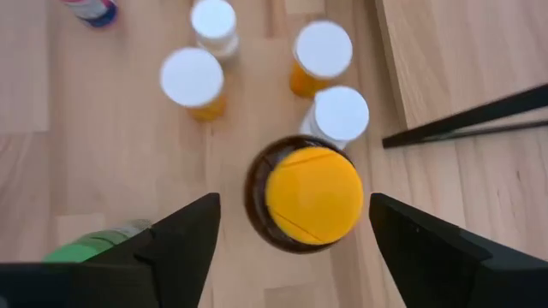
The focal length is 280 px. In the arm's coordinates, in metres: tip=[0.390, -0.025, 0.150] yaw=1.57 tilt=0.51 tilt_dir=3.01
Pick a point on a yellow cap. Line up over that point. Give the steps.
Yellow cap: pixel (312, 195)
Where the gripper would land: (290, 202)
Error right in the picture ~ 0.011 m
Error up in the picture ~ 0.003 m
Picture right, in the arm's axes = (cos(yaw), sin(yaw)) = (cos(1.57), sin(1.57)) = (0.001, 1.000)
Picture up, in the arm's axes = (-sin(yaw), cos(yaw)) = (-1.000, 0.001)
Move = error right * picture right + error up * picture up = 0.011 * (0.001, 1.000) + 0.003 * (-1.000, 0.001) = (-0.003, 0.011) m
New position = tip + move = (0.390, -0.025) + (-0.003, 0.011) = (0.387, -0.014) m
Distance to move = sqrt((-0.003)**2 + 0.011**2) = 0.011 m
Lined up already (within 0.02 m)? 0.011 < 0.02, so yes
